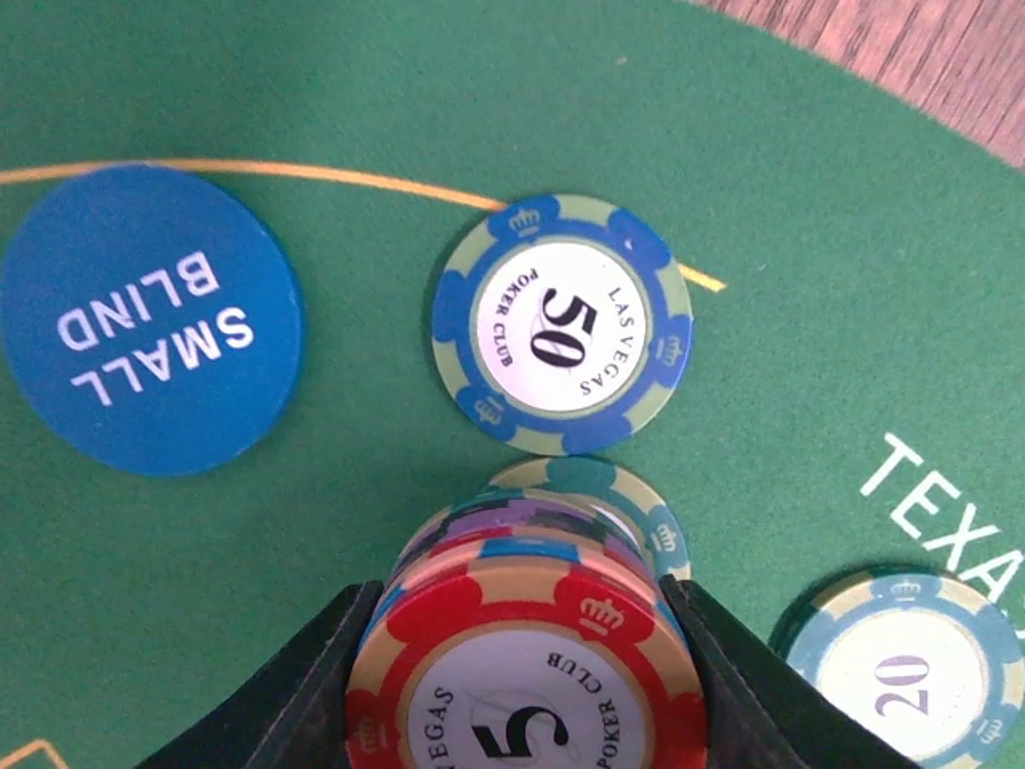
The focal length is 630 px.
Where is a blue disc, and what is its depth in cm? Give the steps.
Pixel: (151, 305)
Edge pixels: (152, 165), (152, 475)
Size in the image = 475 − 165 = 310 px
Physical size ≈ 4.9 cm
Depth = focal length × physical size / size in the image = 630 × 4.9 / 310 = 10.0 cm
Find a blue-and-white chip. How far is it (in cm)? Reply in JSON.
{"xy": [908, 649], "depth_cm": 10.3}
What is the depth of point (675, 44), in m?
0.093
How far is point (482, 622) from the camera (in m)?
0.063
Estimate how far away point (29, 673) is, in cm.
11.2
